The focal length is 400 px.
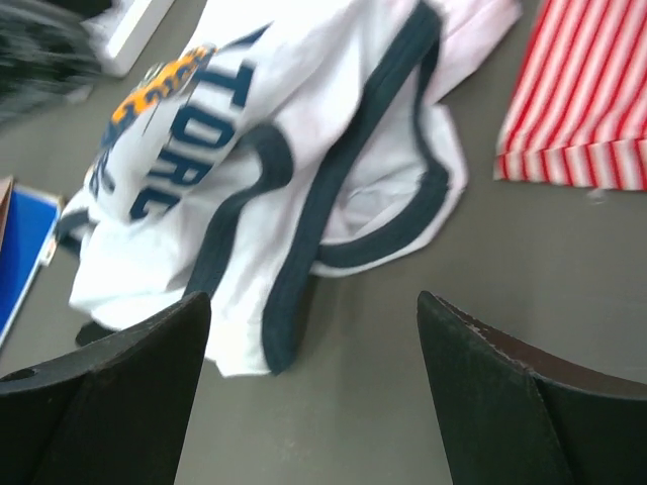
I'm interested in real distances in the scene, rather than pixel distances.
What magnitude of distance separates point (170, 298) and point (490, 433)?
0.18 metres

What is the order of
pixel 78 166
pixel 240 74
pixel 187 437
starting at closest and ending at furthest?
pixel 240 74
pixel 187 437
pixel 78 166

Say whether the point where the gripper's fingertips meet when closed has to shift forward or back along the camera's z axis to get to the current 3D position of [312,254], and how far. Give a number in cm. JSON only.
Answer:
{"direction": "forward", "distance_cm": 6.2}

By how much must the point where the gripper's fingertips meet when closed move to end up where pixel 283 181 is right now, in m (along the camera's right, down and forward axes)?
(-0.014, -0.049, 0.030)

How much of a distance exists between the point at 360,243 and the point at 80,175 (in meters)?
0.32

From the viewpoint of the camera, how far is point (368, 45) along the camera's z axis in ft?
0.58

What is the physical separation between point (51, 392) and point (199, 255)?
0.15 m

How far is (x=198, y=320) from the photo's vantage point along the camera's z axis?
0.436ft

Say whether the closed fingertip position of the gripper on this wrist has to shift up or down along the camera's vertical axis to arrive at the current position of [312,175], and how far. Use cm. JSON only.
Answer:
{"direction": "up", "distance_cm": 5.8}

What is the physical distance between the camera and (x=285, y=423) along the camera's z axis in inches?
8.68

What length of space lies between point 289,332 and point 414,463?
87 mm

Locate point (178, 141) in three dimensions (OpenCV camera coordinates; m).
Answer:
(-0.065, -0.047, 0.177)

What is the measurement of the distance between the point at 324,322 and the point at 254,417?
0.227 feet

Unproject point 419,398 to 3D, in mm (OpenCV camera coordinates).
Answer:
(47, 75, 194)

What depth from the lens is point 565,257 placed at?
18.5cm

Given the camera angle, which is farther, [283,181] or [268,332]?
[268,332]

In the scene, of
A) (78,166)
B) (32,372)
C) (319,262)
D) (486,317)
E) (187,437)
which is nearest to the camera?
(32,372)

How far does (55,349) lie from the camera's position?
32.7cm

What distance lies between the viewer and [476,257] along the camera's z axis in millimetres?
202

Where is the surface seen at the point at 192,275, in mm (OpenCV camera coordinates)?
(-71, 16, 214)

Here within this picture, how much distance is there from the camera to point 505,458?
7.9 centimetres

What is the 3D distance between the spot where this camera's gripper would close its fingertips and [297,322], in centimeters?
9.1

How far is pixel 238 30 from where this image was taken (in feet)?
0.95

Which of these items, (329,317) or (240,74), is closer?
(240,74)

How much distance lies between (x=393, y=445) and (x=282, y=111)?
0.17 metres

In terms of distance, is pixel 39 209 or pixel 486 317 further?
pixel 39 209

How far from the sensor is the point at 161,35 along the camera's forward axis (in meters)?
0.40
